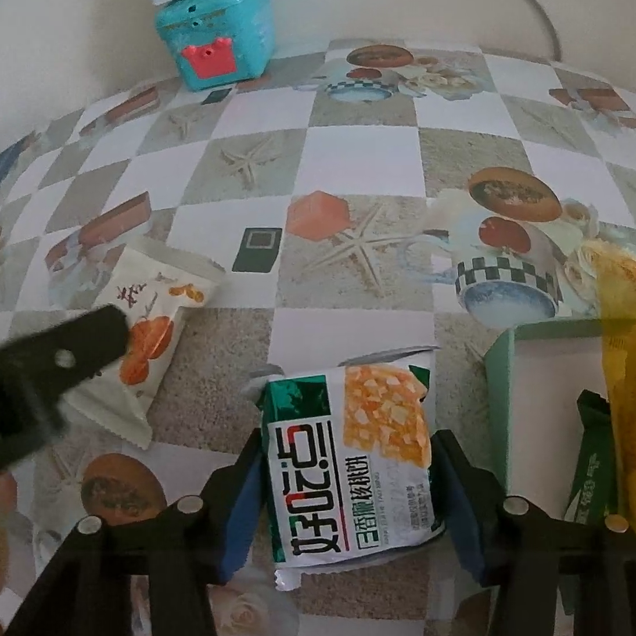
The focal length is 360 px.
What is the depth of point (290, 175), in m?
0.171
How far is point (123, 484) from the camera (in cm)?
12.3
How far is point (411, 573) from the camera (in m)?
0.107
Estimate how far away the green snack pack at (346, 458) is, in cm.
10.1
